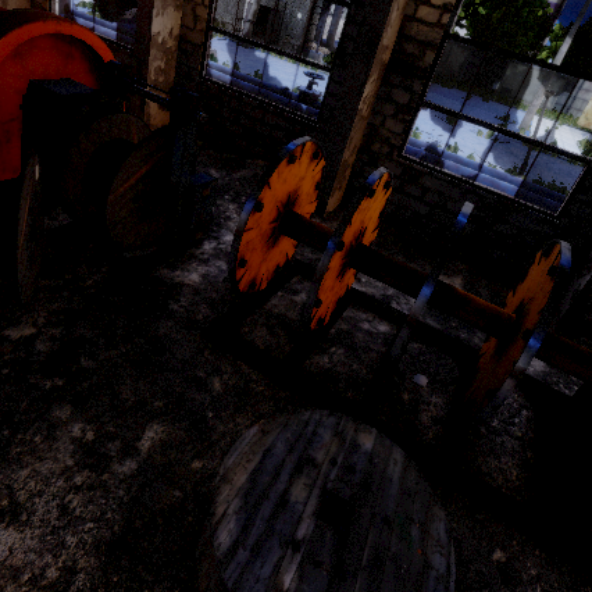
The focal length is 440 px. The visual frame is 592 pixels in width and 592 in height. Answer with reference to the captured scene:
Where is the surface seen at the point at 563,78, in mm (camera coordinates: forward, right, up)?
(38724, 24465, 19980)

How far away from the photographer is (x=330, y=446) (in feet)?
11.1

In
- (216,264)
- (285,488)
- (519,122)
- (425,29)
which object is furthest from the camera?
(519,122)

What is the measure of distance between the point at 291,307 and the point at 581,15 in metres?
29.0

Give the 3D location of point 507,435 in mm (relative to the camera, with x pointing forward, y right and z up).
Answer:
(5130, 2354, -1516)

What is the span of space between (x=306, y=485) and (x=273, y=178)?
270 cm

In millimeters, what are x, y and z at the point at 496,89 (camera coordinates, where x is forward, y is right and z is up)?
(41402, 19580, 20223)

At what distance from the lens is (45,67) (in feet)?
19.3

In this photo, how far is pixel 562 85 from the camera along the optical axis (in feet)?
128

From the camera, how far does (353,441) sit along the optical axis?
3.48 meters

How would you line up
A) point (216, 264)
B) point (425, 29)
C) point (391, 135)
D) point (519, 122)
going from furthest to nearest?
point (519, 122) > point (391, 135) > point (425, 29) > point (216, 264)

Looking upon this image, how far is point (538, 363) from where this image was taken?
629cm

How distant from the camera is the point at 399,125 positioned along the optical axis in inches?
297

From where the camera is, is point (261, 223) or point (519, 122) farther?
point (519, 122)

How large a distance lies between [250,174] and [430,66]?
376cm

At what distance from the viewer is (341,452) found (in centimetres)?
337

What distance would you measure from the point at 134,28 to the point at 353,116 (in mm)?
12688

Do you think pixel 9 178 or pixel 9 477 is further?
pixel 9 178

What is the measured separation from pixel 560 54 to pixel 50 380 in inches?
1229

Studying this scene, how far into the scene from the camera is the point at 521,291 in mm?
4808

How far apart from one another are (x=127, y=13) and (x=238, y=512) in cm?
2521

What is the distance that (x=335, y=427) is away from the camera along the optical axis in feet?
11.6

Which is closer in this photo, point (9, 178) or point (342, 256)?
point (342, 256)
